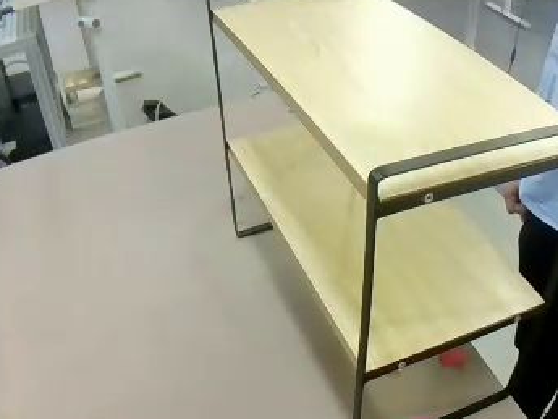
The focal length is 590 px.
Give me the depth of the spot at [206, 309]. Measure in inches. Digits only.
Answer:
30.0
whats closer to the camera the spot at [312, 194] or the spot at [458, 270]
Answer:
spot at [458, 270]
If I'm looking through this camera, how far away is the spot at [264, 340], in inches? Digits only.
Answer:
27.7
Find the distance between the spot at [435, 152] and the camera. Measure in inches. Digits only.
Answer:
14.5
